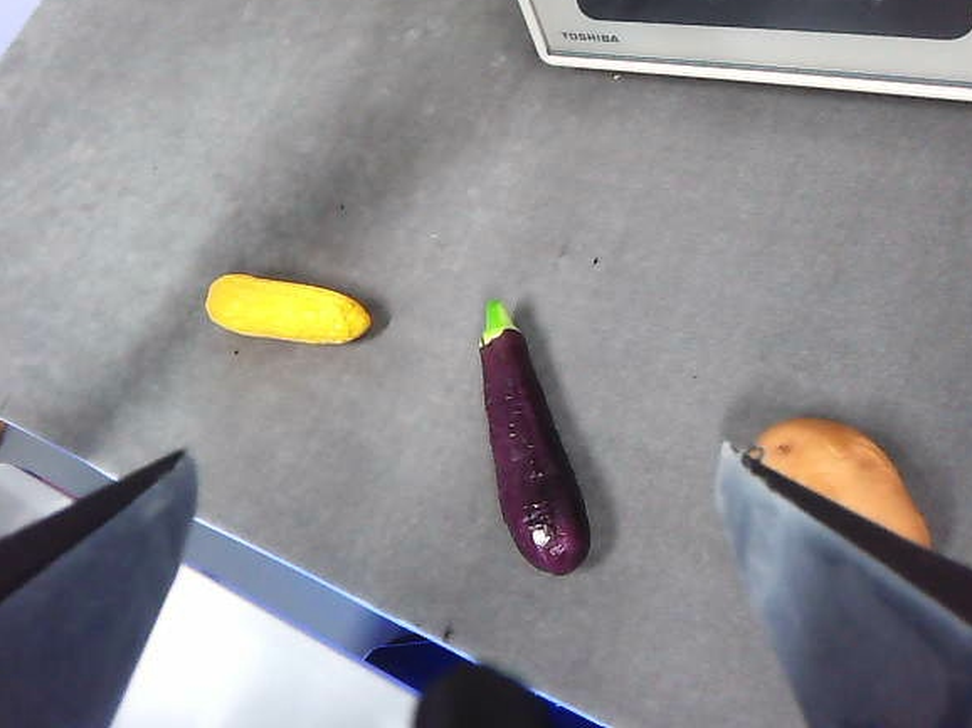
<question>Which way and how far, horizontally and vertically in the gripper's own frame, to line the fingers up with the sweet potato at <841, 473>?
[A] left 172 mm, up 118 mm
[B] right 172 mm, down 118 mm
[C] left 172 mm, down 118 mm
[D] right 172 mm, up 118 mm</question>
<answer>[B]</answer>
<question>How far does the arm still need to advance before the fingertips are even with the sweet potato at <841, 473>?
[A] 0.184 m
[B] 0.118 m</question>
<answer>[A]</answer>
